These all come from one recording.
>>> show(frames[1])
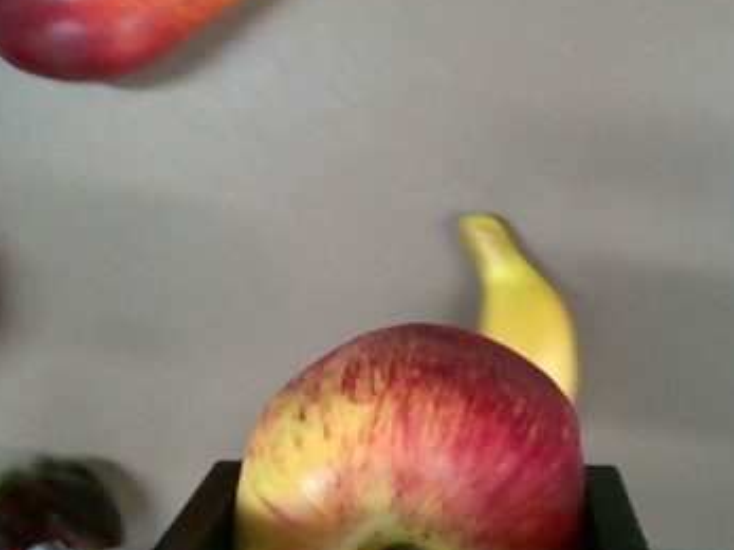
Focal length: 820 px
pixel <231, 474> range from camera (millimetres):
157
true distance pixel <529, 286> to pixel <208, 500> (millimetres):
200
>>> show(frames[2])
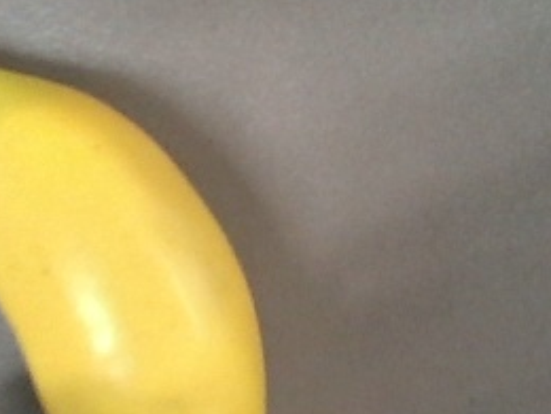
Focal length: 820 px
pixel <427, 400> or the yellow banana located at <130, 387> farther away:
pixel <427, 400>
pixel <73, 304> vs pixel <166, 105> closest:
pixel <73, 304>
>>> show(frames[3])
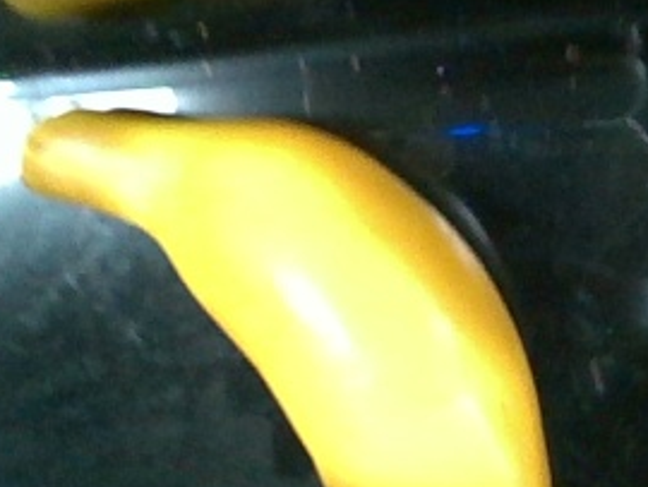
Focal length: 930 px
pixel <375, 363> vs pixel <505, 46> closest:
pixel <375, 363>
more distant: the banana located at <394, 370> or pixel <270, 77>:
pixel <270, 77>
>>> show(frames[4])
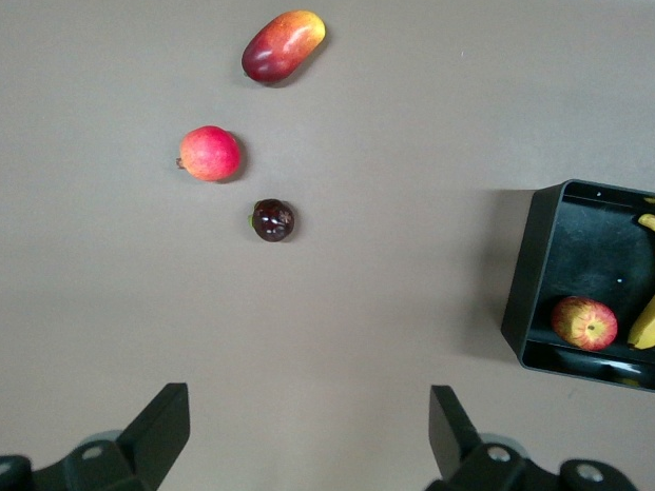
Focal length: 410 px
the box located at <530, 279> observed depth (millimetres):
523
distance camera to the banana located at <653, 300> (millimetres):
570
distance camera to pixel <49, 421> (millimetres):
686
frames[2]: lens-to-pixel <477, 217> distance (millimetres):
157
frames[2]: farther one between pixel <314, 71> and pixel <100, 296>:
pixel <314, 71>
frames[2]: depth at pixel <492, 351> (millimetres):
162
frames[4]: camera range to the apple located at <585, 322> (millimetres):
529
